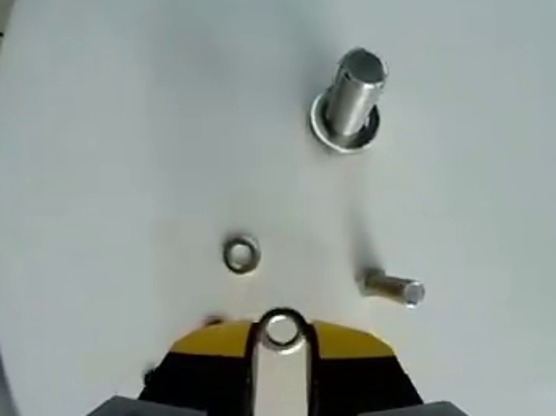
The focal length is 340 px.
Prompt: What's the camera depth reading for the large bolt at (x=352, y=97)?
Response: 127 mm

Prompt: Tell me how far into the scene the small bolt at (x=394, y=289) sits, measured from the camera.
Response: 126 mm

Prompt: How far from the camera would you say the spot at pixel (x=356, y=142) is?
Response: 162 mm

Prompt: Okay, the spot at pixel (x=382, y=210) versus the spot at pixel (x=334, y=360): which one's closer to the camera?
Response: the spot at pixel (x=334, y=360)

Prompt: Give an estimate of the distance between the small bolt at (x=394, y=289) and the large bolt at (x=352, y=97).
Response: 77 mm

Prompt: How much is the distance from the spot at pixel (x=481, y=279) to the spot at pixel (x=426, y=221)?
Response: 49 mm

